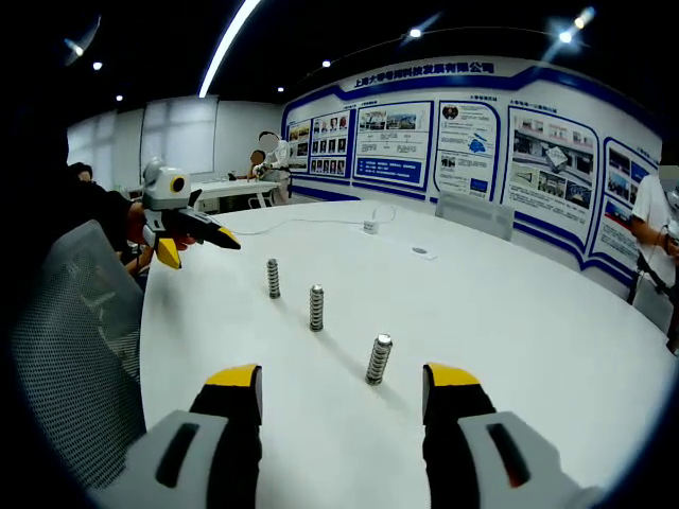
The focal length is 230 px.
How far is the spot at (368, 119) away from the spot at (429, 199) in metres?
~1.42 m.
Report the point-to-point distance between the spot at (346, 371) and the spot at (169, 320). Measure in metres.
~0.24 m.
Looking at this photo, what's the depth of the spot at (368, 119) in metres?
~2.58 m.
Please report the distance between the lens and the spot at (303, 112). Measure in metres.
~3.62 m.
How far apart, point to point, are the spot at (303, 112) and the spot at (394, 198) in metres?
~2.74 m.
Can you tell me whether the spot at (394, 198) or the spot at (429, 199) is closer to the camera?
The spot at (429, 199).
